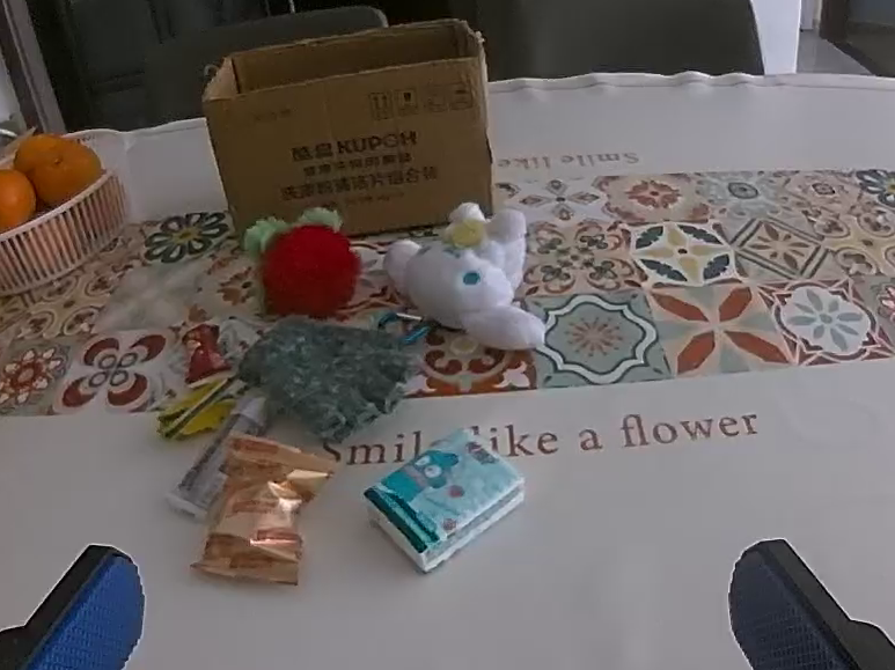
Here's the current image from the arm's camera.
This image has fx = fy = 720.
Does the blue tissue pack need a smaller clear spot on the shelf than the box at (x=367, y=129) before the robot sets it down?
yes
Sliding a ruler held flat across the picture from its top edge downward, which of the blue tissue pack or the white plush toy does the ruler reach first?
the white plush toy
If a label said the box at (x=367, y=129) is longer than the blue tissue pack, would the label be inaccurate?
no
